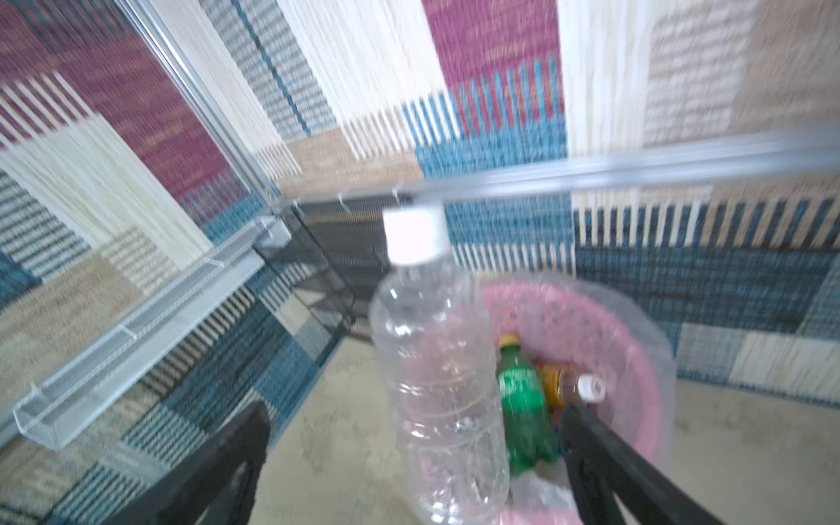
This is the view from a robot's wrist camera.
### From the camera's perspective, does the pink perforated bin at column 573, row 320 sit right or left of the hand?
right

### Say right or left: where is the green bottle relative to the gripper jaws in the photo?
right

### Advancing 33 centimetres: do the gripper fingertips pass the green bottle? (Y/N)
Y

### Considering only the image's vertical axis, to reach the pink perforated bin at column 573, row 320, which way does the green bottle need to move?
up

